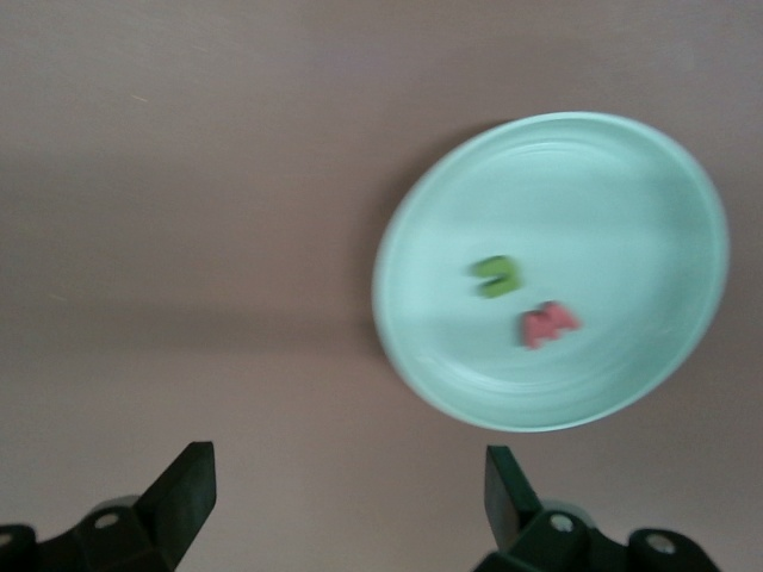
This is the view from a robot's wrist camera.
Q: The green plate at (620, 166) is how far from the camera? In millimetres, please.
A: I'd estimate 254 mm.
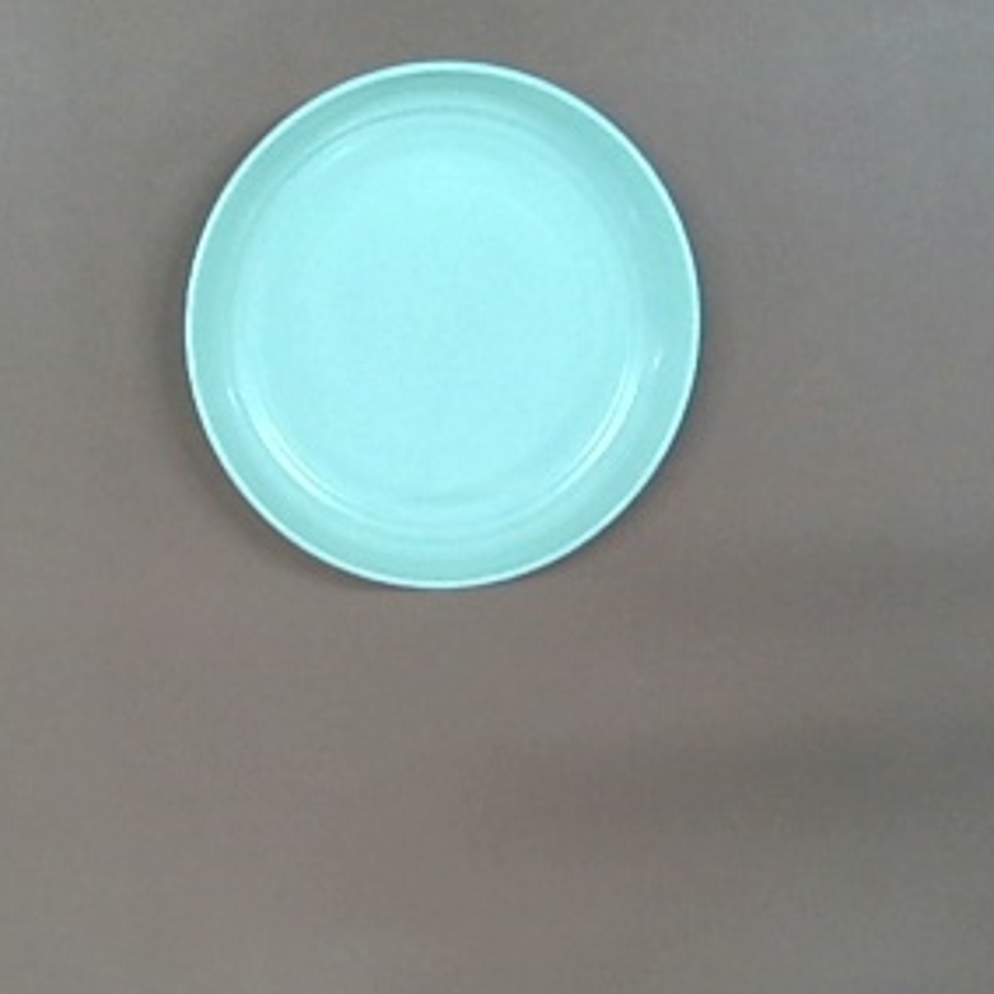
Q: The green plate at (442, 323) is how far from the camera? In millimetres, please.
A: I'd estimate 538 mm.
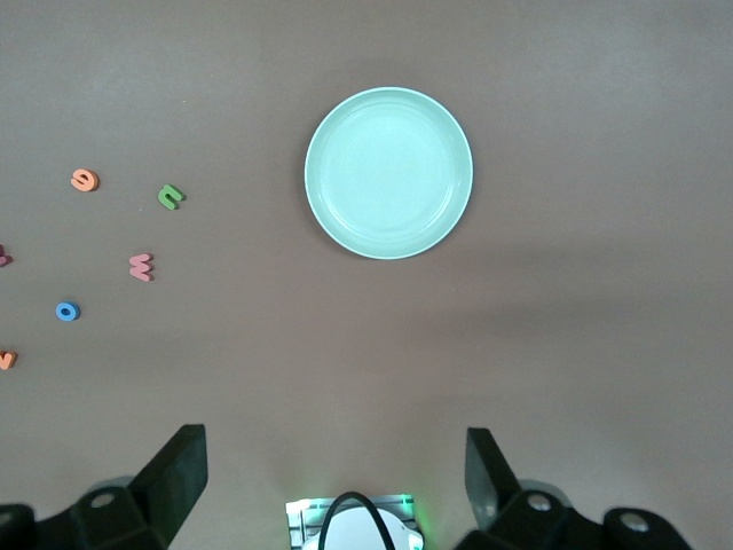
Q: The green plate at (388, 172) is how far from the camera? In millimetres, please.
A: I'd estimate 538 mm.
